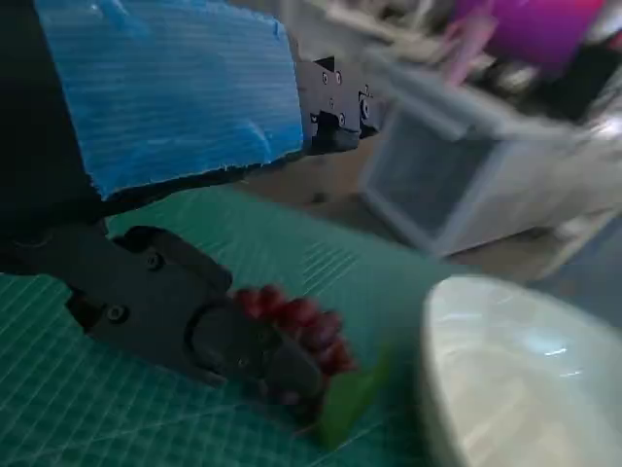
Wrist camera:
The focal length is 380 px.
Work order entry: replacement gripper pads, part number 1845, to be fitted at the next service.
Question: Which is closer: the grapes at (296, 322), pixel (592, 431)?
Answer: grapes at (296, 322)

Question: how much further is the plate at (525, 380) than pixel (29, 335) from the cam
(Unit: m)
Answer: 0.114

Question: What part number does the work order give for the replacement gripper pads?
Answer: The part number is 1845.

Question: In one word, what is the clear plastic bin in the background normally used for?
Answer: Storage

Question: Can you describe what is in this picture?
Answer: A dark robotic gripper with blue tape on it is over a bunch of red grapes with a green leaf on a green mat, with a white dish to the right and a clear plastic bin behind.

